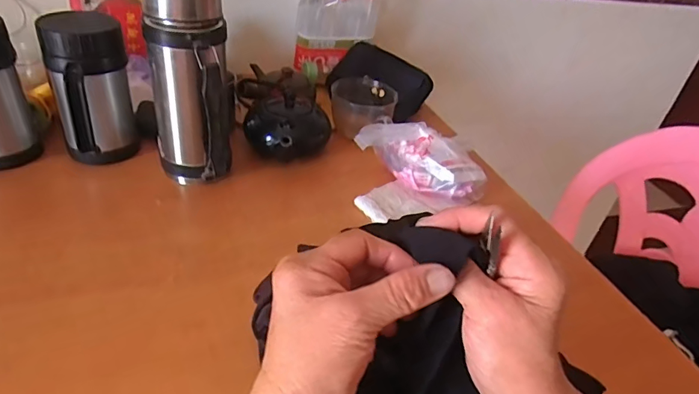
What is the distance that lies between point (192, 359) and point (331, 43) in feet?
2.114

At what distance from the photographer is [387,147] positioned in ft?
2.154

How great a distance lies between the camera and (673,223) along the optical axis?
0.885 metres

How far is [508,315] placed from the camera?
25.5 centimetres

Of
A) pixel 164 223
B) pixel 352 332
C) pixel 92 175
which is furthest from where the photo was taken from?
pixel 92 175

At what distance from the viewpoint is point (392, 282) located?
249 mm

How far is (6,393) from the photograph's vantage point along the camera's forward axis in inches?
13.99

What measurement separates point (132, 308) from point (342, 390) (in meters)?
0.281

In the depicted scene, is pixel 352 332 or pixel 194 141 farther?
pixel 194 141

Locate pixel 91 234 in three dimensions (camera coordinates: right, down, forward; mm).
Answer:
(-284, 41, 511)

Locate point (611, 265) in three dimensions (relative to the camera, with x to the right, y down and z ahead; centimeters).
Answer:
(52.1, 13.6, 92.5)

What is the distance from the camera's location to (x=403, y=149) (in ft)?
2.063

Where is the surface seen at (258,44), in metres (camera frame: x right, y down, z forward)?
(-0.175, -0.294, 0.901)

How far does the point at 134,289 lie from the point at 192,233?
9.7 cm

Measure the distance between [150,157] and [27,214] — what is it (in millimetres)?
166

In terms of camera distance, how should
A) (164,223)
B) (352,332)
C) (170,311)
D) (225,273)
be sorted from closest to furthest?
(352,332) → (170,311) → (225,273) → (164,223)

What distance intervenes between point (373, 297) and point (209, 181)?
401mm

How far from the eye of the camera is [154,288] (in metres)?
0.454

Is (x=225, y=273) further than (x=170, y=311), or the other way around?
(x=225, y=273)

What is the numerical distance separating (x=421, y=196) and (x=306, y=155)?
0.179 m

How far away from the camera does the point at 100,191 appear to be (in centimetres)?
57.3

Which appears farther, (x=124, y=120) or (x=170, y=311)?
(x=124, y=120)

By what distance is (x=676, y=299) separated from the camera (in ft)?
2.876
